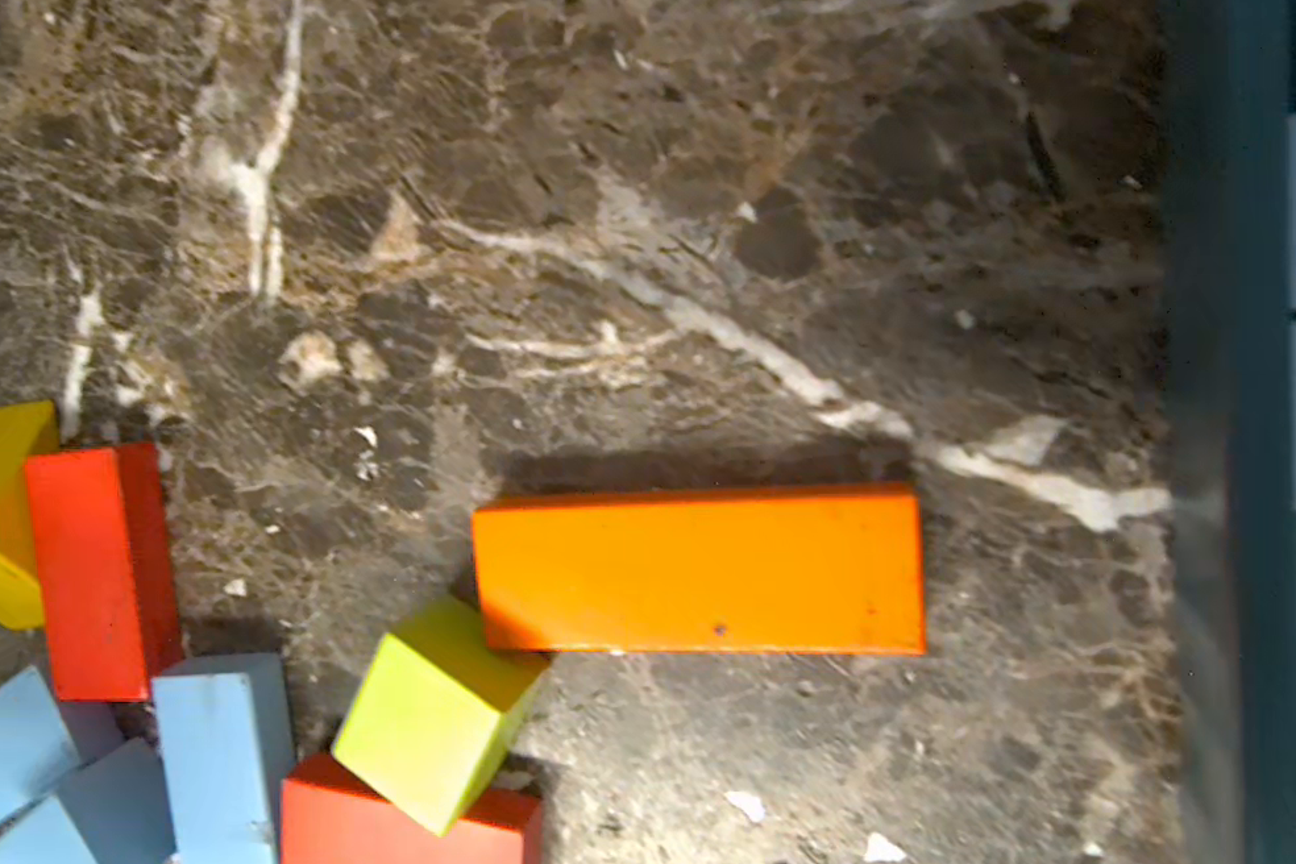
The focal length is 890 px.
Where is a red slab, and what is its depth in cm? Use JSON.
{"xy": [95, 491], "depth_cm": 21.8}
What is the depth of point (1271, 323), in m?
0.10
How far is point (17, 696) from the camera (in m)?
0.23
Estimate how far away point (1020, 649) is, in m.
0.17
